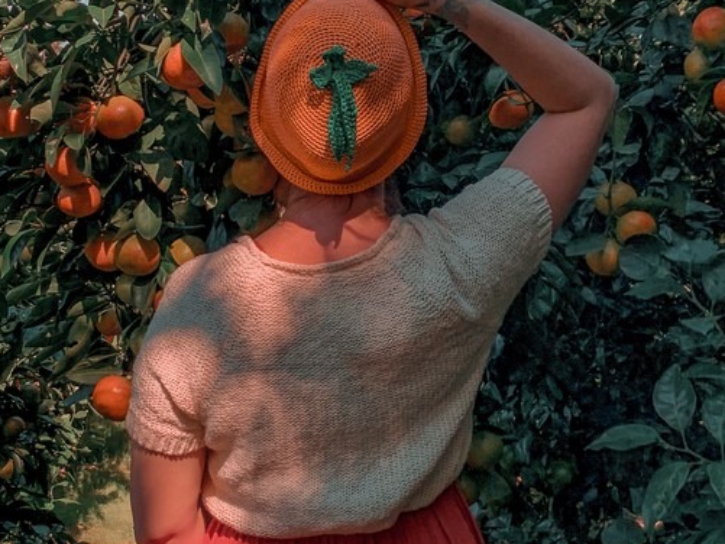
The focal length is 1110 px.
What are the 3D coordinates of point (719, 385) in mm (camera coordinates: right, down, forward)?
(465, 148, 1459)

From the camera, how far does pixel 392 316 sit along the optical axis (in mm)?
1271

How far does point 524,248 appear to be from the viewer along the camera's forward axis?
4.43ft

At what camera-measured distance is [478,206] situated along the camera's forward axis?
52.3 inches

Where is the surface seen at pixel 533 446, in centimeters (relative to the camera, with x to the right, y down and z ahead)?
(36, 37, 235)

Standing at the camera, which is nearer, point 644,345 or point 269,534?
point 269,534

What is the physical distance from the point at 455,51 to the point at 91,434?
521 cm

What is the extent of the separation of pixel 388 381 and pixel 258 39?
2.23ft

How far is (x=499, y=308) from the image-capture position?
1.37m

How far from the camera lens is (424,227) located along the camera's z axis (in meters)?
1.33

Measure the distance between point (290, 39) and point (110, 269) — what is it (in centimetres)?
64

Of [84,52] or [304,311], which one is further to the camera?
[84,52]

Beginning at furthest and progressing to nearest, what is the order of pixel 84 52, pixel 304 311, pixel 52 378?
1. pixel 52 378
2. pixel 84 52
3. pixel 304 311

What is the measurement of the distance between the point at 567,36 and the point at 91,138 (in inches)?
40.8

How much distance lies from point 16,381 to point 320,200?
220cm

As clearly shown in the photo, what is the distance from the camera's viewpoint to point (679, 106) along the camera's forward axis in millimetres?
2070

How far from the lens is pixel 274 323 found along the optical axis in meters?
1.27

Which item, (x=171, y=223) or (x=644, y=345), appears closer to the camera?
(x=171, y=223)

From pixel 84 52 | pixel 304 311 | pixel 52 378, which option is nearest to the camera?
pixel 304 311

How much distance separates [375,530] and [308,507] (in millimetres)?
94

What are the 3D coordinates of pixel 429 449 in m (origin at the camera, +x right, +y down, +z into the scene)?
(0.08, 0.22, 1.35)

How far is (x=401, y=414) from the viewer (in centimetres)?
133

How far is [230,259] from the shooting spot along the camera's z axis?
130 cm
